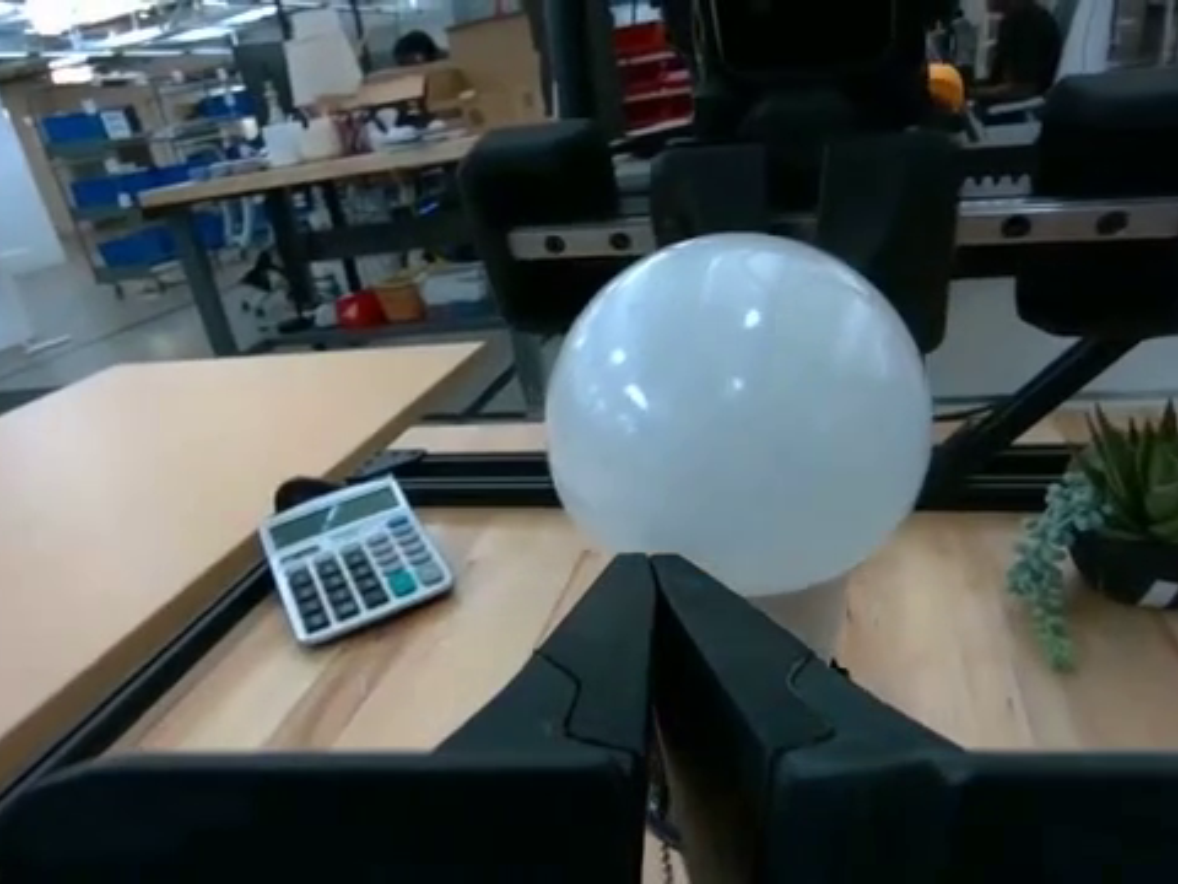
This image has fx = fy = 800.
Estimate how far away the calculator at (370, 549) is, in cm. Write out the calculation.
Real size ≈ 11.9 cm
Endpoints: (277, 587), (423, 528)
Size in pixels = √((423 − 277)² + (587 − 528)²) = 157 px
Depth = focal length × real size ÷ size in pixels = 800 × 11.9 ÷ 157 = 60.6 cm
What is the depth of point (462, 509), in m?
0.727
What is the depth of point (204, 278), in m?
2.909
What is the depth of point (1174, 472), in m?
0.418
